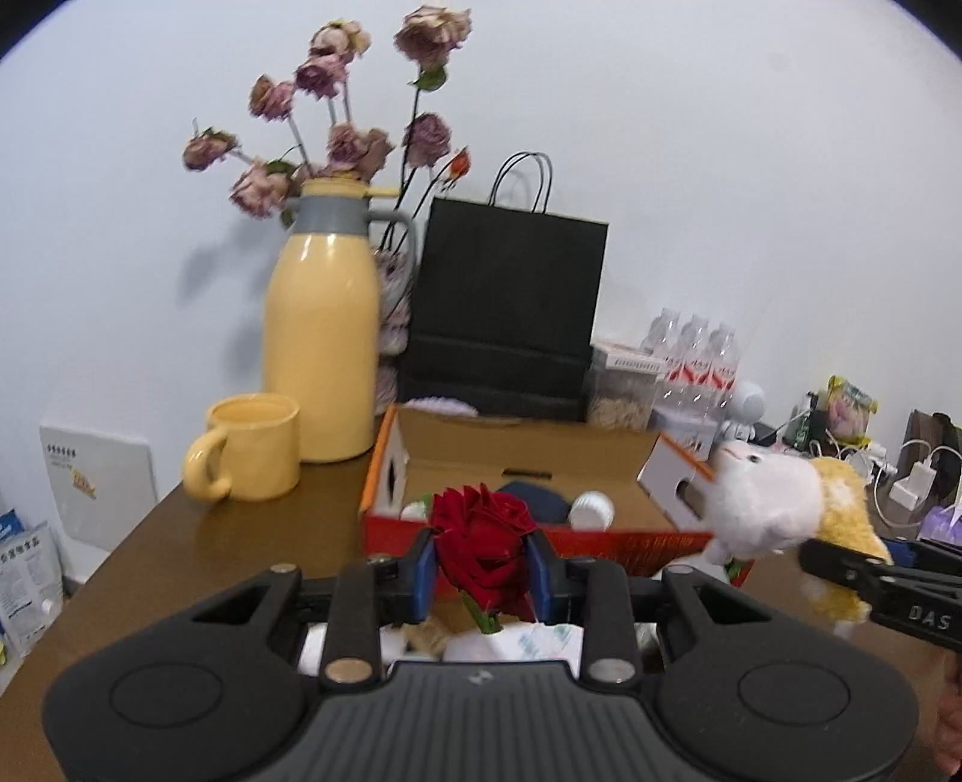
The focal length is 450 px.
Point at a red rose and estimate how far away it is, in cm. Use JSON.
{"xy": [479, 527], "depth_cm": 14.2}
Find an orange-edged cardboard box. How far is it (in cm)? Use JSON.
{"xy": [422, 452], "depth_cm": 49.6}
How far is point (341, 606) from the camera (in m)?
0.081
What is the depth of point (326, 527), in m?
0.366
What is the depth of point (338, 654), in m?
0.063
